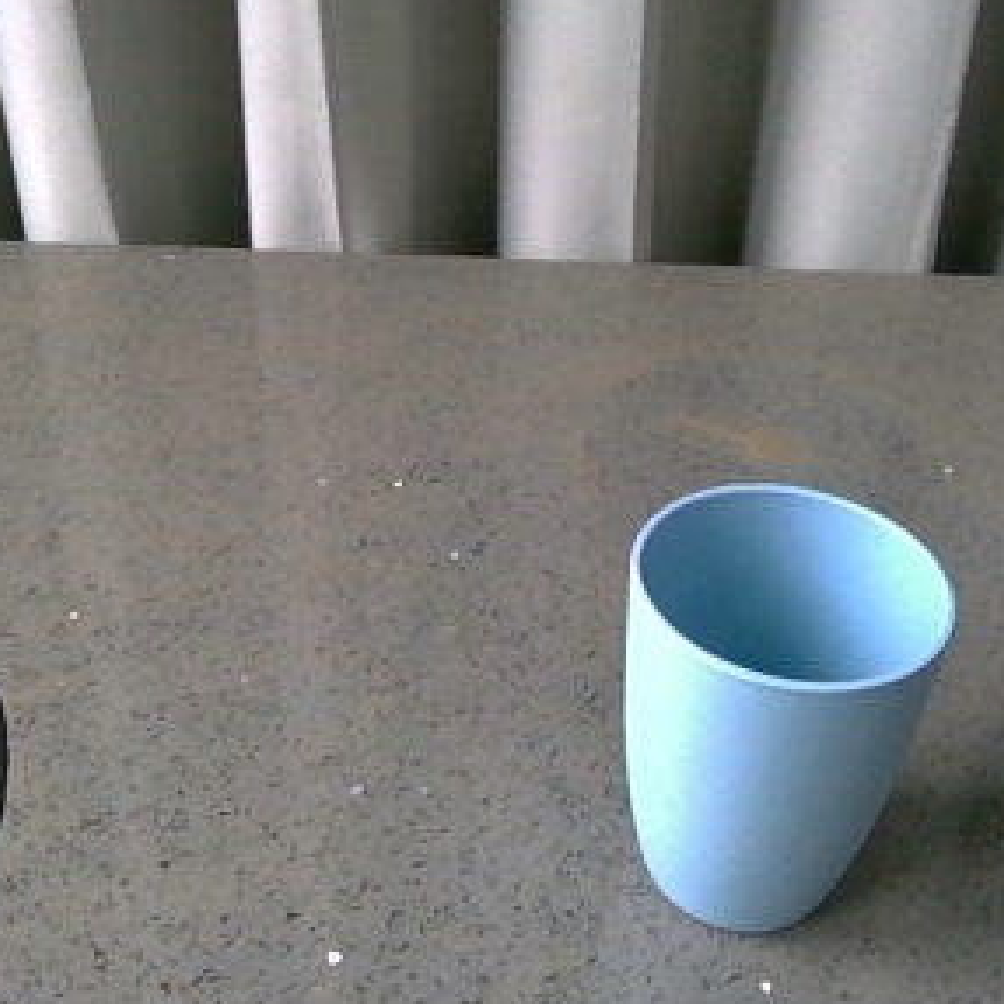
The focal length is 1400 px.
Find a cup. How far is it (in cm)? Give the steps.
Location: (788, 610)
Endpoints: (790, 488), (790, 921)
Span in pixels = 921 - 488 = 433 px
Physical span: about 11.3 cm
Depth = focal length * physical span / span in pixels = 1400 * 11.3 / 433 = 36.5 cm
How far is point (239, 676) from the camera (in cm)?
45.3
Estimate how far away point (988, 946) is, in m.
0.368
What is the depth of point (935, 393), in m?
0.617
